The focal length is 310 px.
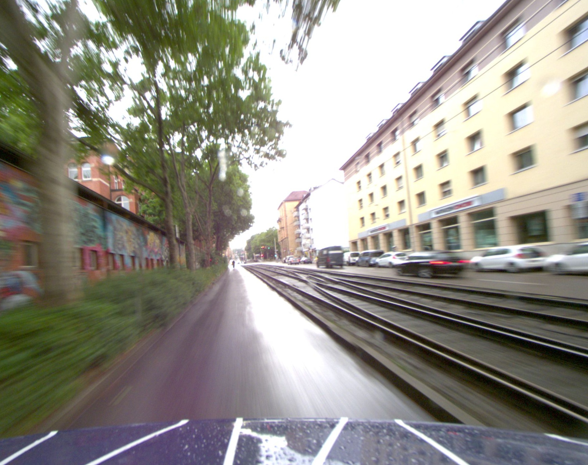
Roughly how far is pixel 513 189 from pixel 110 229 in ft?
86.0

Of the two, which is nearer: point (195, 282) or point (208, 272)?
point (195, 282)

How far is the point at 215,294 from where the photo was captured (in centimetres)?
1485

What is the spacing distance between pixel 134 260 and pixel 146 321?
1429cm

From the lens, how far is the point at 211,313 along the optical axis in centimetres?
954

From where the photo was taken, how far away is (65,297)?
4205 millimetres

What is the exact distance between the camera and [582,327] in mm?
7056

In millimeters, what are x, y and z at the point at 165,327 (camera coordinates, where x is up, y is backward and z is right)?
(-2150, -6431, -2921)

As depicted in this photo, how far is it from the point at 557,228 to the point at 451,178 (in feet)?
33.3

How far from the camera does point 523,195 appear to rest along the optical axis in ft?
78.1

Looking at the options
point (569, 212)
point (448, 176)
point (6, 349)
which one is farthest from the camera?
point (448, 176)

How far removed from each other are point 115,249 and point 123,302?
440 inches

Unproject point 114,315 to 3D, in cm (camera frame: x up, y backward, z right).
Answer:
(-160, -536, -350)

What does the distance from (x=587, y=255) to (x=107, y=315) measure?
60.7ft

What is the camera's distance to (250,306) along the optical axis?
10611 mm

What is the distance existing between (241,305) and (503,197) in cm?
2242

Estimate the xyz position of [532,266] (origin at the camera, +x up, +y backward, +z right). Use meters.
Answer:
(-1.93, -18.40, 11.97)

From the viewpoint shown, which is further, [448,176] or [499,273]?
[448,176]

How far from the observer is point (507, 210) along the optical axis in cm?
2509

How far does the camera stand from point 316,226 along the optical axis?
268 feet

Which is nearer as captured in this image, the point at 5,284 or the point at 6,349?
the point at 6,349

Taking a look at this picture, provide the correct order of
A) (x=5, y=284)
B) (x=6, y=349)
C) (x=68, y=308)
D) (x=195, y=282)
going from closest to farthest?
(x=6, y=349) → (x=68, y=308) → (x=5, y=284) → (x=195, y=282)

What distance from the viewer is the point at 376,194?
147ft
